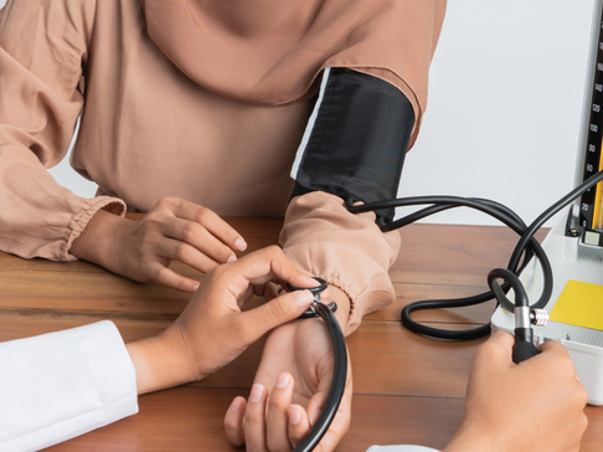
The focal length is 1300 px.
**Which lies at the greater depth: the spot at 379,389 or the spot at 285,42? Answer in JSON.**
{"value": "spot at 285,42"}

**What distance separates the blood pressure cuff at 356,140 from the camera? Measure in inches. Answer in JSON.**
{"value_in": 39.3}

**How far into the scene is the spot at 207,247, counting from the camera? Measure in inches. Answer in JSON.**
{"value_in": 35.5}

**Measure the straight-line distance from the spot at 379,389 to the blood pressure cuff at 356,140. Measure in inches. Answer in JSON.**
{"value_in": 9.9}

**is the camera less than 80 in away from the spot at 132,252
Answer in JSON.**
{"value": true}

